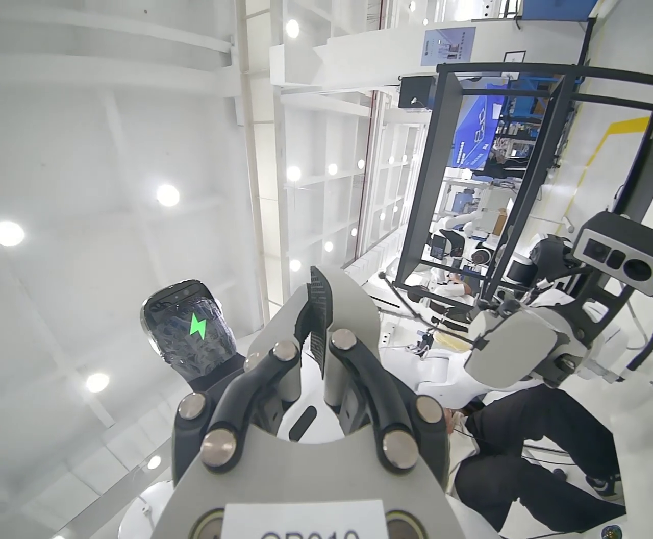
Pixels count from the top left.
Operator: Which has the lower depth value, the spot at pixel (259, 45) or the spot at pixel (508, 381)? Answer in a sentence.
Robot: Between the spot at pixel (259, 45) and the spot at pixel (508, 381), the one more in the foreground is the spot at pixel (508, 381).
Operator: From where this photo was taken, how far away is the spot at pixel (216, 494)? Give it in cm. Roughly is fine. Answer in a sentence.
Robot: The spot at pixel (216, 494) lies at roughly 5 cm from the camera.
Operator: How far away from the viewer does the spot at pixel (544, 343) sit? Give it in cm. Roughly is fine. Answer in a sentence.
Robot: The photo places the spot at pixel (544, 343) at a depth of 15 cm.
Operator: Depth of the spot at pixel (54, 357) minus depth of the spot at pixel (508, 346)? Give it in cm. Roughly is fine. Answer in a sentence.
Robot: The range offset of the spot at pixel (54, 357) beyond the spot at pixel (508, 346) is 201 cm.
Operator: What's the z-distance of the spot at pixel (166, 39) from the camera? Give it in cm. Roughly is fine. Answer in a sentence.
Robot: The scene depth at the spot at pixel (166, 39) is 210 cm.
